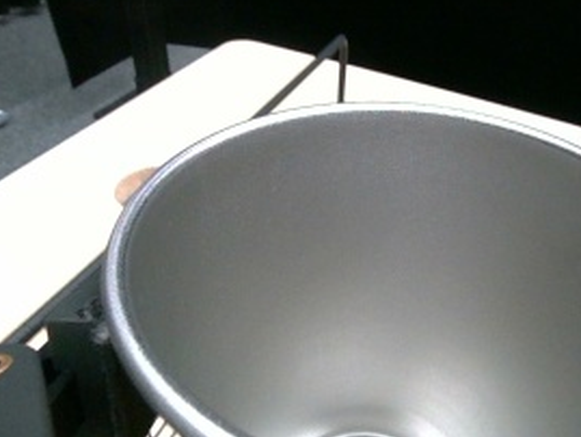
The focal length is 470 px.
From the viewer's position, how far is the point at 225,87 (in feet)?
1.423

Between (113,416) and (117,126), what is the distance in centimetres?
34.3

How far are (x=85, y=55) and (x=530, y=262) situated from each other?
4.947ft

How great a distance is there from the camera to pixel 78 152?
352 millimetres

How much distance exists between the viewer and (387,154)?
97 mm

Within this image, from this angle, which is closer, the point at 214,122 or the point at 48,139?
the point at 214,122

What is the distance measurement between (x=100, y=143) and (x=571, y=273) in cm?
34.4

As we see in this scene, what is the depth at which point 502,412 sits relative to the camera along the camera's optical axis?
9.3cm

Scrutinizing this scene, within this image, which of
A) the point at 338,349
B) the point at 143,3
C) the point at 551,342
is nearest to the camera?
the point at 551,342

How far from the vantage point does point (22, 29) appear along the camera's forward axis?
6.887 feet

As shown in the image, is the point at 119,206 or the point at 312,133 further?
the point at 119,206

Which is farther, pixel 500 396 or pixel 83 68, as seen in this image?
pixel 83 68

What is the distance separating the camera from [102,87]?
174.0cm

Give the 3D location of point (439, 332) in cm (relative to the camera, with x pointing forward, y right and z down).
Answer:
(10.3, 3.4, 2.6)

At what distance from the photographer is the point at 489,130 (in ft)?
0.297

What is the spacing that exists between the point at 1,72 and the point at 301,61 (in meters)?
1.726

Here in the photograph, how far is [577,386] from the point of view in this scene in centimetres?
7.9

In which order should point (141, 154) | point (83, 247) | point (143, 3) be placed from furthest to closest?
1. point (143, 3)
2. point (141, 154)
3. point (83, 247)

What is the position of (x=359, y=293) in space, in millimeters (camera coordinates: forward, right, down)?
(106, 16, 17)

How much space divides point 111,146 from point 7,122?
1.424 meters

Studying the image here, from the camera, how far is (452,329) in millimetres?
101

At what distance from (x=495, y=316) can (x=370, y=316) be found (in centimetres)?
2.8

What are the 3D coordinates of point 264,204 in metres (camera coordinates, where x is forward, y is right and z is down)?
(0.094, -0.005, -0.003)
